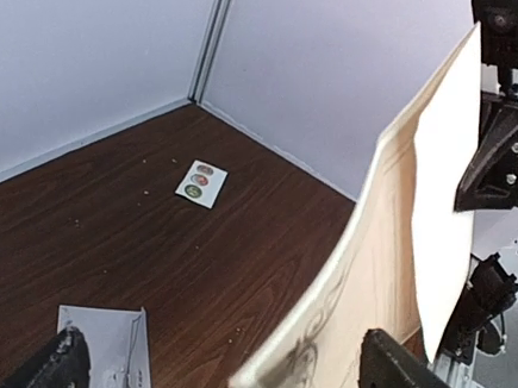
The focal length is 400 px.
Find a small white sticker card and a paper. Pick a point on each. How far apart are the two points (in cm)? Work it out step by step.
Small white sticker card: pixel (203, 181), depth ≈ 73.2 cm
Paper: pixel (300, 376), depth ≈ 9.8 cm
Difference across the image ≈ 5.3 cm
Depth difference = 73.2 − 9.8 = 63.4 cm
Distance = √(difference across the image² + depth difference²) = √(5.3² + 63.4²) = 63.6 cm
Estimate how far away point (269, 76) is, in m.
0.902
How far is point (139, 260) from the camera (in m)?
0.548
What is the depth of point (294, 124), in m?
0.901
